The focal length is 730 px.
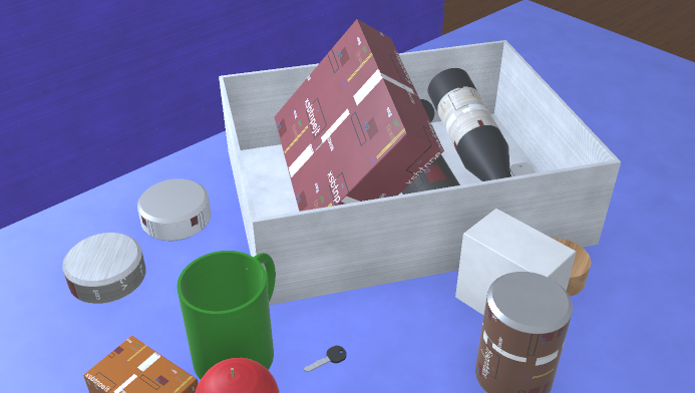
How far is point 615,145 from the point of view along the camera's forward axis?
3.356ft

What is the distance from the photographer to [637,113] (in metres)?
1.088

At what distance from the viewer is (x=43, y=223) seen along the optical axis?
897 mm

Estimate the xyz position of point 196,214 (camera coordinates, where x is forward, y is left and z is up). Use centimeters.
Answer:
(86.0, 17.9, -2.1)

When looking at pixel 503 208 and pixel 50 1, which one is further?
pixel 50 1

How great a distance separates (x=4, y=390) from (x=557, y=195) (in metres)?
0.597

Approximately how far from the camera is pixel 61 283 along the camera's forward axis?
81.6 centimetres

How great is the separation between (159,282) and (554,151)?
506 millimetres

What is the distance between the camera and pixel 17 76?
40.71 inches

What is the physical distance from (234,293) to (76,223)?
0.282m

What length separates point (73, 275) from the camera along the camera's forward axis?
77.6 cm

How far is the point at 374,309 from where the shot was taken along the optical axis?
784 mm

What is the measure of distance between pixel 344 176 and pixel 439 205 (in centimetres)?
10.6

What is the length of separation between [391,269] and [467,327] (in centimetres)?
10.3

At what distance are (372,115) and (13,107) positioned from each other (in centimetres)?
58.4

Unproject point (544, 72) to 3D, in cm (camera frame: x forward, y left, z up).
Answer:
(118.7, -32.0, 20.2)

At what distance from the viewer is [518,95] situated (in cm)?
99.4

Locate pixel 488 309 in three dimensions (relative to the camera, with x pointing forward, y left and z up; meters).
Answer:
(0.646, -0.125, -0.099)

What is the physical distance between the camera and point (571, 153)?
0.881m

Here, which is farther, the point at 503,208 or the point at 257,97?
the point at 257,97
